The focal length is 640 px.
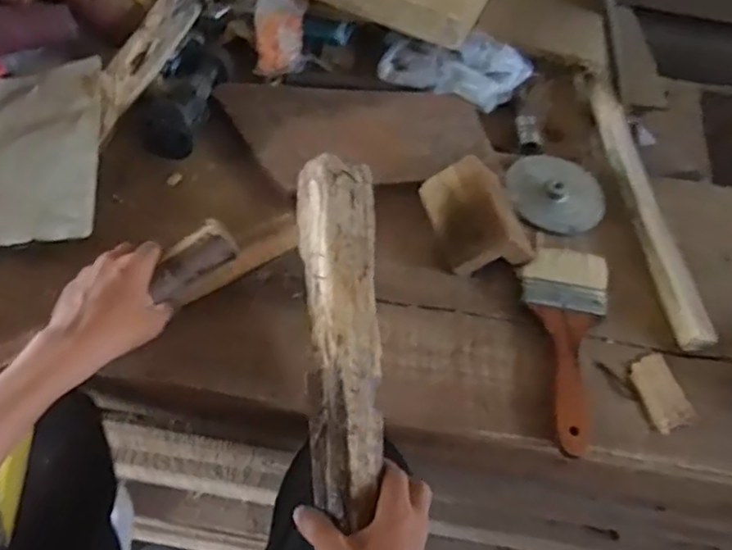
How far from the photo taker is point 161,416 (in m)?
0.574

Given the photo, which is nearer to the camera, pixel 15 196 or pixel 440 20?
pixel 15 196

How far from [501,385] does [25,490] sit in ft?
1.226

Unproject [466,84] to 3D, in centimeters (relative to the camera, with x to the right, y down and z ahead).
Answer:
(9.6, -19.4, 68.8)

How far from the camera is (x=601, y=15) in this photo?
73.6cm

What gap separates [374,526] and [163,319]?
0.206m

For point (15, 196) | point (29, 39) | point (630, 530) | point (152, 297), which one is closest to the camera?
point (152, 297)

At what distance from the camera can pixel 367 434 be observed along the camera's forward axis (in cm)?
44.4

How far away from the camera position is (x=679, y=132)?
3.263ft

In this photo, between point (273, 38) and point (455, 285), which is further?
point (273, 38)

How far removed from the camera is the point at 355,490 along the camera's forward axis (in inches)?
16.71

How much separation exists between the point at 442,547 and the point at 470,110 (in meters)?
0.523

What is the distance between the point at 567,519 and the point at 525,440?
0.808 ft

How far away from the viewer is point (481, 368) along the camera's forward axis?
0.548 metres

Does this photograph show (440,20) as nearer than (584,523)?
Yes

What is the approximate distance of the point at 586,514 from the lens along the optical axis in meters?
0.707

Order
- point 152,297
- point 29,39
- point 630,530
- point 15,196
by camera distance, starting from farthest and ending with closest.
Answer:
point 630,530, point 29,39, point 15,196, point 152,297

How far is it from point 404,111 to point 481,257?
192mm

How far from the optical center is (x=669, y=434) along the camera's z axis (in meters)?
0.547

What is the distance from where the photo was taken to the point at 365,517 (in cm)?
41.9

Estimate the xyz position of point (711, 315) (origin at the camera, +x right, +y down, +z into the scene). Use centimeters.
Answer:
(29.0, 3.6, 61.7)

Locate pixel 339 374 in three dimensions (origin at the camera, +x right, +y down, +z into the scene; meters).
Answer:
(-0.021, 0.069, 0.447)

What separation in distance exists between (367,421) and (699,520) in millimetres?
399
